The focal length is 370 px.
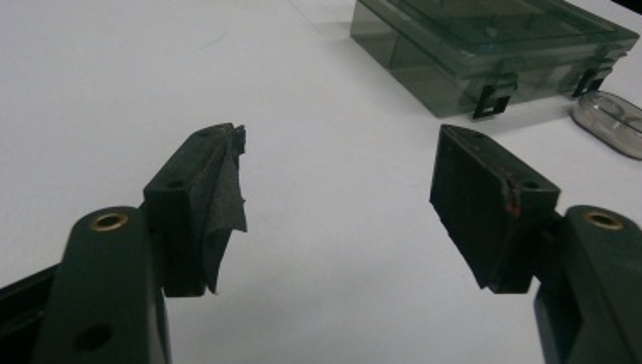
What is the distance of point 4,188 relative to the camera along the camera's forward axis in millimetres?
157

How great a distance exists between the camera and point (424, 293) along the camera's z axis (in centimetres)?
15.8

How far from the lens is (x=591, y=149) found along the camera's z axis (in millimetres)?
261

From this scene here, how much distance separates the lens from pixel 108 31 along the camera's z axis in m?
0.261

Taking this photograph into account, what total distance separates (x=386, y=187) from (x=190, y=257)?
0.136 m

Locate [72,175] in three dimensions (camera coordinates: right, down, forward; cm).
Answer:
(-11.4, -0.3, 16.8)

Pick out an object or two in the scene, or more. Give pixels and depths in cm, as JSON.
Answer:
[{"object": "oval case", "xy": [624, 125], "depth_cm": 25.6}, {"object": "box", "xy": [484, 43], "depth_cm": 23.2}]

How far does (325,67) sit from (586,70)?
20.8cm

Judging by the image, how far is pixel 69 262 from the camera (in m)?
0.062

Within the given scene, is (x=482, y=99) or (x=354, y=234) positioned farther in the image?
(x=482, y=99)

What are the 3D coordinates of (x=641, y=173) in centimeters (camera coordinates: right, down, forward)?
(21.7, -0.6, 25.1)

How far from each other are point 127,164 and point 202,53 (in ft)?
0.386

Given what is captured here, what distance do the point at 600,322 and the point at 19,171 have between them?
0.209 meters

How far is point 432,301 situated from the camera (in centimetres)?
15.6

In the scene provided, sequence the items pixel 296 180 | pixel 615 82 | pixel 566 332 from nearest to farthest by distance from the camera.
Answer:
pixel 566 332 < pixel 296 180 < pixel 615 82

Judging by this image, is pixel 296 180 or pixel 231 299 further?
pixel 296 180

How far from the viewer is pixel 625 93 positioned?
339 mm

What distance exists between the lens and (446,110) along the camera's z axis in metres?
0.249
